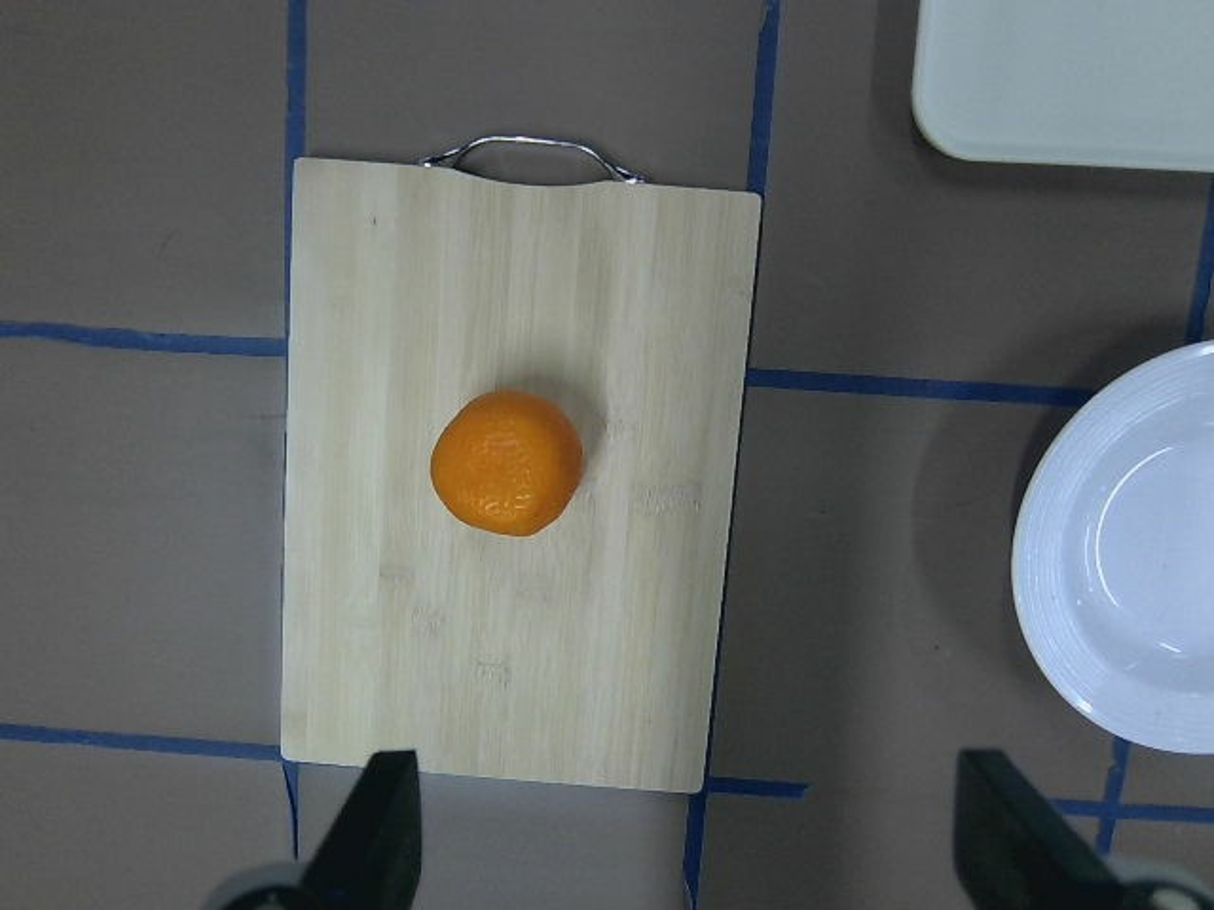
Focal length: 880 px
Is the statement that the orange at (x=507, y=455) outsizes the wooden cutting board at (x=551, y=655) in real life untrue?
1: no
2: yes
2
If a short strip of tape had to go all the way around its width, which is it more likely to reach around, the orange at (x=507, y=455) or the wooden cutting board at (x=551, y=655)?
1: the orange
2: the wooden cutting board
1
